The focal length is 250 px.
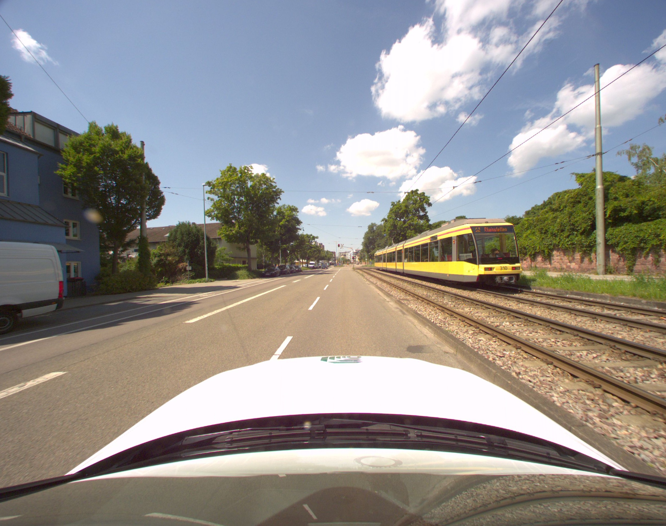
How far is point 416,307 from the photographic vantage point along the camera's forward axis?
782 cm

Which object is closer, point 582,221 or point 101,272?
point 582,221

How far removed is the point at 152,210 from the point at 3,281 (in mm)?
14149

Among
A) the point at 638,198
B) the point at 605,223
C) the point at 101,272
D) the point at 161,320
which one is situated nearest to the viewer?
the point at 161,320

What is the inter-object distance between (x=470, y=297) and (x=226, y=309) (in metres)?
9.05

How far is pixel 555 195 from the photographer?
59.6ft

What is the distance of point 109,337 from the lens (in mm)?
5580

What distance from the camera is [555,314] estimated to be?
21.1 ft

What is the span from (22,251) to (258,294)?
25.8 feet

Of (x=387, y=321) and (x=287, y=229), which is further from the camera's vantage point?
(x=287, y=229)

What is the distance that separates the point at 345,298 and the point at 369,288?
14.6 ft

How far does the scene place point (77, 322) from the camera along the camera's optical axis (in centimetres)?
853

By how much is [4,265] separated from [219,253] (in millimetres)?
29140

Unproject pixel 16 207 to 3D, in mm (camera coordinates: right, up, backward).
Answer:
(-16456, 2747, -12763)

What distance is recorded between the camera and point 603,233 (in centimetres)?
1389

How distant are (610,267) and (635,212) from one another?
301cm

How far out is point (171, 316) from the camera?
7.71 m

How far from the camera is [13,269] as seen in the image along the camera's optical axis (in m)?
7.34

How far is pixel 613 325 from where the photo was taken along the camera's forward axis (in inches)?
207

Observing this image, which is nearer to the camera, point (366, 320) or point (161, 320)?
point (366, 320)

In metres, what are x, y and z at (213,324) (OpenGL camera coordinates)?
(-3.14, -1.56, -6.27)

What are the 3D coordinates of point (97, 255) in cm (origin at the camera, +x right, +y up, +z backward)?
(-1746, 41, -1815)

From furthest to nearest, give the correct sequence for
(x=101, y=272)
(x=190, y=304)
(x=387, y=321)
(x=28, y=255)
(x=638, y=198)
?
(x=101, y=272), (x=638, y=198), (x=190, y=304), (x=28, y=255), (x=387, y=321)
